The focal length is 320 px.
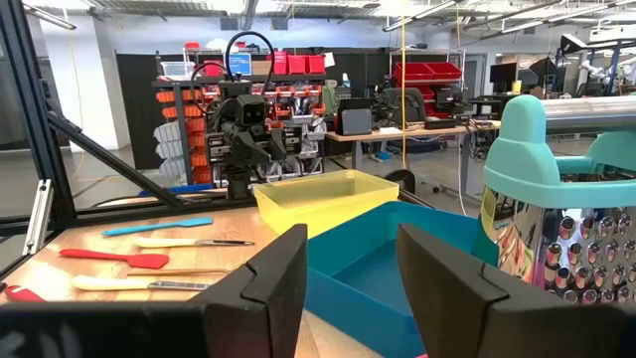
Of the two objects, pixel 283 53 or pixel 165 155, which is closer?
pixel 283 53

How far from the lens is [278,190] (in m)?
0.727

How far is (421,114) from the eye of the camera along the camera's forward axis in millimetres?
3000

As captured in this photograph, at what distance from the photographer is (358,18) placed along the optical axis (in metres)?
4.789

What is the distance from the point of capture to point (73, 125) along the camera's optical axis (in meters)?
0.624

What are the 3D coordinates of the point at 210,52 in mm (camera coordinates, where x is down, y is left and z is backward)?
(-968, 828, -2423)

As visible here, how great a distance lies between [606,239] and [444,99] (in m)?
3.905

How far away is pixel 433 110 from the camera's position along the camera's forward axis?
3799 mm

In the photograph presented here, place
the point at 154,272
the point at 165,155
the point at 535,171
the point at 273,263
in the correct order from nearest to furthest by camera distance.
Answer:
1. the point at 273,263
2. the point at 535,171
3. the point at 154,272
4. the point at 165,155

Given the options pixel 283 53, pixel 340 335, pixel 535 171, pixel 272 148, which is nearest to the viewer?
pixel 535 171

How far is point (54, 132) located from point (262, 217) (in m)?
0.433

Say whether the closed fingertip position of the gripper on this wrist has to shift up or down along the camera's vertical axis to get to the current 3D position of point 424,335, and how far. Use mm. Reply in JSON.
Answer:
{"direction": "down", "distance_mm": 22}

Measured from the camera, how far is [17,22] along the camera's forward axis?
1.873 ft

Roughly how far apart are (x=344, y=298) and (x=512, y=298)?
0.286 m

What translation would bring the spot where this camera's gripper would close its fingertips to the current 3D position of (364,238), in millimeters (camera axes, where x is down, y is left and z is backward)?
(71, -58, -393)

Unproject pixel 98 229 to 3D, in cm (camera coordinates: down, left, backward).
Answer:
(10.0, 45.3, -65.5)

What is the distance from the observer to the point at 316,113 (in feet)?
7.550

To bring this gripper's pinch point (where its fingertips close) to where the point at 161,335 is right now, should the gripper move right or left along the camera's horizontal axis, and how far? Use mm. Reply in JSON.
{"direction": "left", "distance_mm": 28}

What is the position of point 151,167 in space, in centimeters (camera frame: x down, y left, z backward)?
(-14.6, 190.7, -363.6)

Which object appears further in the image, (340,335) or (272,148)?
(272,148)

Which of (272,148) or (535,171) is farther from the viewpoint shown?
(272,148)

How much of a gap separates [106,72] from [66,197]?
465.5 centimetres

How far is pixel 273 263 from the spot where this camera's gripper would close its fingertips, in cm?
4.0

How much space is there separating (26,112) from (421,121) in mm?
2814

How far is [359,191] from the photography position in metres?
0.770

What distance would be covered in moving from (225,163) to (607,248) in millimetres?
527

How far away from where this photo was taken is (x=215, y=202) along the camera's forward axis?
2.409 feet
